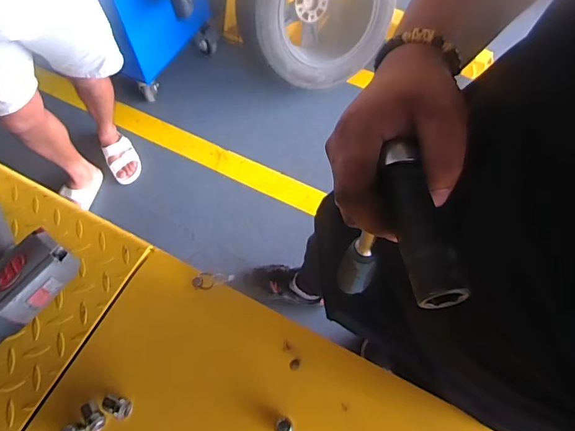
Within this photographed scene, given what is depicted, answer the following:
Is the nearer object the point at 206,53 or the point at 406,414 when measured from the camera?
the point at 406,414

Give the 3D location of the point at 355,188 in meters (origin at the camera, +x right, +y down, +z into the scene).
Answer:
(0.038, -0.016, 0.233)

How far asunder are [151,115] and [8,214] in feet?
3.819

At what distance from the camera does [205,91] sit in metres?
1.708

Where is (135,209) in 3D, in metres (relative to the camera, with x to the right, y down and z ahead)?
(-0.556, -0.024, 1.476)

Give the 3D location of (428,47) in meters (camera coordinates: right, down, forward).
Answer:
(0.093, -0.111, 0.263)

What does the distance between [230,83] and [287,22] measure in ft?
1.161

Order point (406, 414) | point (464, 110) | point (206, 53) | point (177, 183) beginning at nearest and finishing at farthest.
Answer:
point (464, 110), point (406, 414), point (177, 183), point (206, 53)

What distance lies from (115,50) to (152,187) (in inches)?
23.22

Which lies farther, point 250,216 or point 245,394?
point 250,216

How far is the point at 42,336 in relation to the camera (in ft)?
1.683

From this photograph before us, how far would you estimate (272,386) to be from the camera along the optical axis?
515 millimetres

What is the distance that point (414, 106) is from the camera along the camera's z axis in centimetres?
23.6

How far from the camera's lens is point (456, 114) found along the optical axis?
0.233 metres

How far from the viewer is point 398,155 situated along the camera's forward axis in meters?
0.249

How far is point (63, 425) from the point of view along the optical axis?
1.477 feet

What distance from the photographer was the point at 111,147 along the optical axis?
4.994 feet

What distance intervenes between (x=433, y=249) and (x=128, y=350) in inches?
21.22

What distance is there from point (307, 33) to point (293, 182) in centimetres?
64.3

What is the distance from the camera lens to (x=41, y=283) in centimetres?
48.3

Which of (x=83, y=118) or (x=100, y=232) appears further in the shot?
(x=83, y=118)

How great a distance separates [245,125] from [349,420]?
1.343m

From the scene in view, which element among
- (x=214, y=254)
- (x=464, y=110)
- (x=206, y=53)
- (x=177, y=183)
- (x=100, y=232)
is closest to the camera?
(x=464, y=110)
